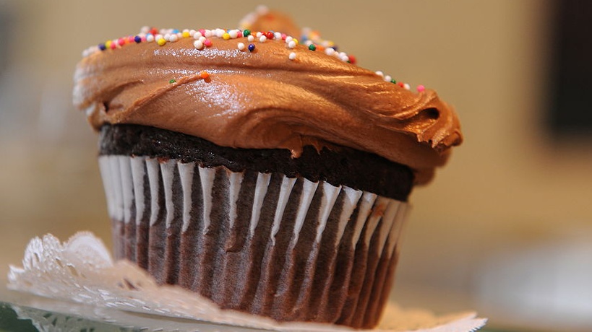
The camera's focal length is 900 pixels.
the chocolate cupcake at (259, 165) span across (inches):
2.9
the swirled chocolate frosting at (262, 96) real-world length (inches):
3.1
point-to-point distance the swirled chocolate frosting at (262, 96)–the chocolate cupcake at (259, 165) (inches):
0.6
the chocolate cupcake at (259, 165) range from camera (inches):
7.3
